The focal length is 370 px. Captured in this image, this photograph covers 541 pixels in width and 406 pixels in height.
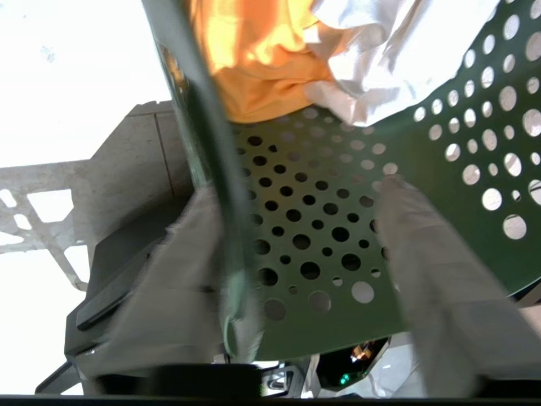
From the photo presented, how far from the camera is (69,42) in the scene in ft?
1.318

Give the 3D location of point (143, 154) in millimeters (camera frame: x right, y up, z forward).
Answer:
(-185, 70, 538)

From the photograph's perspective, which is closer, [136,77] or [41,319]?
[136,77]

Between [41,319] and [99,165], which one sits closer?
[99,165]

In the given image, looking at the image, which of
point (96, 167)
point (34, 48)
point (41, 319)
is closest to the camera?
point (34, 48)

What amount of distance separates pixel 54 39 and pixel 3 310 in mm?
563

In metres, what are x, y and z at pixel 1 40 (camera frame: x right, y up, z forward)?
(-0.276, 0.167, 0.382)

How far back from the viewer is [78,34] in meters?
0.399

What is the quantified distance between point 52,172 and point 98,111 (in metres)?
0.124

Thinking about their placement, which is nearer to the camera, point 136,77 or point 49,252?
point 136,77

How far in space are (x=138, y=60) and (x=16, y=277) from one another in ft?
1.556

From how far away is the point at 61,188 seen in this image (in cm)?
54.4

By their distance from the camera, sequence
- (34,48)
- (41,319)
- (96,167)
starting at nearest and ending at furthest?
(34,48) → (96,167) → (41,319)

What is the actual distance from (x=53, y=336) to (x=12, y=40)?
0.654 meters

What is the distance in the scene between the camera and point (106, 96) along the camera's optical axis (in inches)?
18.10

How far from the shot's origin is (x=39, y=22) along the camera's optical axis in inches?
14.96

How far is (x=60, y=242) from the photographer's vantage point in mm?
623

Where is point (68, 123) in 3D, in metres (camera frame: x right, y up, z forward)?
(-0.257, 0.101, 0.471)

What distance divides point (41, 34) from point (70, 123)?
11.3 cm

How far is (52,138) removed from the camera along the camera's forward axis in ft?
1.576

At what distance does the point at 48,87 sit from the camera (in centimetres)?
43.0

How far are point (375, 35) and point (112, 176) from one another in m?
0.430

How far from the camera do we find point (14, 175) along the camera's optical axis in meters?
0.505
